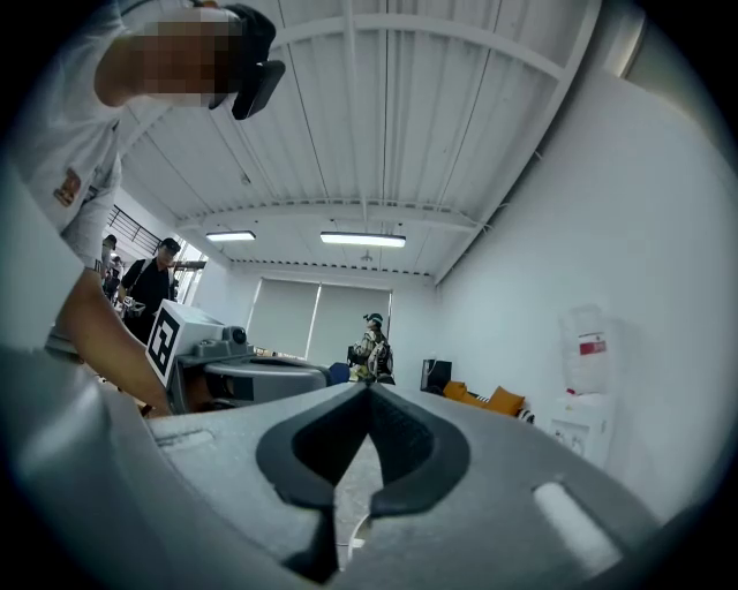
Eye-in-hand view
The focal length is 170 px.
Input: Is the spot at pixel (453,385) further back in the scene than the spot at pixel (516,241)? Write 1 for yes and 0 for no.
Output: 1
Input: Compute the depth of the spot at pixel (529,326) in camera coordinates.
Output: 1.25 meters
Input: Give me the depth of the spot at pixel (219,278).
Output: 4.31 meters
